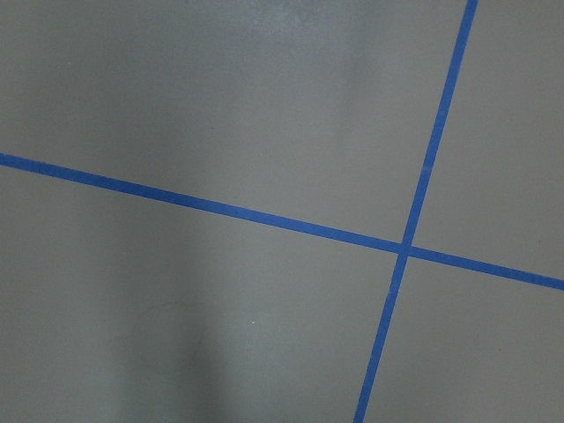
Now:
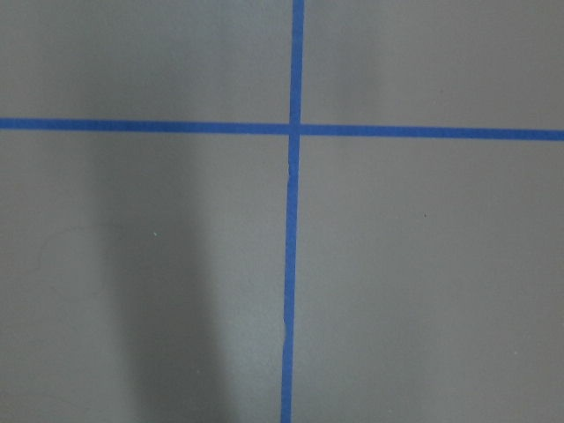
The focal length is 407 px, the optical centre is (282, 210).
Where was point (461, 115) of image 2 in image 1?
[553, 266]
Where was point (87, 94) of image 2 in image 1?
[220, 178]
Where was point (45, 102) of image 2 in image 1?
[176, 177]
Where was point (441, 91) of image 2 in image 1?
[541, 241]
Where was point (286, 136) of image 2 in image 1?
[396, 254]
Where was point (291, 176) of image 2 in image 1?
[391, 292]
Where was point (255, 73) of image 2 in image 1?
[381, 191]
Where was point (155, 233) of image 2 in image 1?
[251, 322]
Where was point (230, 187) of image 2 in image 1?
[333, 291]
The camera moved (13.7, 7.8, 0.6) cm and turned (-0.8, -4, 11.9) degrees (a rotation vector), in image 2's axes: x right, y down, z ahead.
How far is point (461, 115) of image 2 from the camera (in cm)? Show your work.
Match in image 1: (553, 266)
Lens distortion: small
Corrected for the turn = (553, 266) rotated by (0.8, 4, -11.9) degrees = (601, 200)
Shift in x = 601 − 461 = 140 px
Pixels from centre = 601 − 282 = 319 px
Depth = (focal length × move right − pixels from centre × move ahead) ÷ shift = (407 × 13.7 − 319 × 0.6) ÷ 140 = (5575.9 − 191.4) ÷ 140 = 5384.5 ÷ 140 = 38.5 cm
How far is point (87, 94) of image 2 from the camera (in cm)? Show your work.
Match in image 1: (220, 178)
Lens distortion: small
Corrected for the turn = (220, 178) rotated by (0.8, 4, -11.9) degrees = (243, 183)
Shift in x = 243 − 87 = 156 px
Pixels from centre = 243 − 282 = -39 px
Depth = (focal length × move right − pixels from centre × move ahead) ÷ shift = (407 × 13.7 − (-39) × 0.6) ÷ 156 = (5575.9 − (-23.4)) ÷ 156 = 5599.3 ÷ 156 = 35.9 cm
